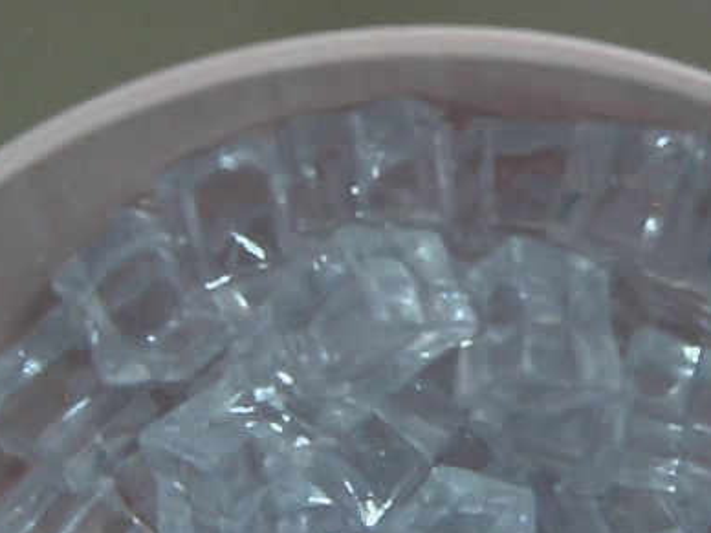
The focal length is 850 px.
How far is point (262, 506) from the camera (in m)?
0.154
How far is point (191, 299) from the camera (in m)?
0.146
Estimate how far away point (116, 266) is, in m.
0.145
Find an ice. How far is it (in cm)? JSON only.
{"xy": [156, 334], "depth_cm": 14.7}
